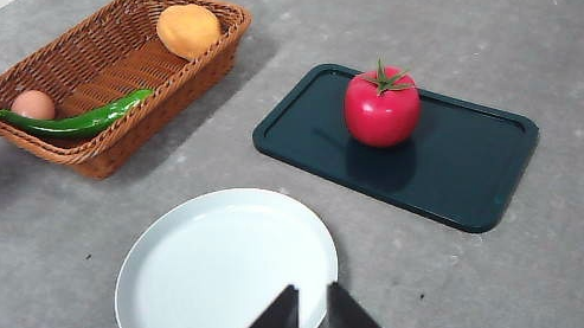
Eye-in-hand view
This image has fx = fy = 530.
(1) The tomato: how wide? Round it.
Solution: My estimate is 8 cm.
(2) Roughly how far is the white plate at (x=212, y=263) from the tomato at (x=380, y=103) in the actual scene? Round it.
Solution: They're about 21 cm apart.
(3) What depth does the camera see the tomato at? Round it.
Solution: It's 50 cm away.
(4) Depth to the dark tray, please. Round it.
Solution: About 52 cm.
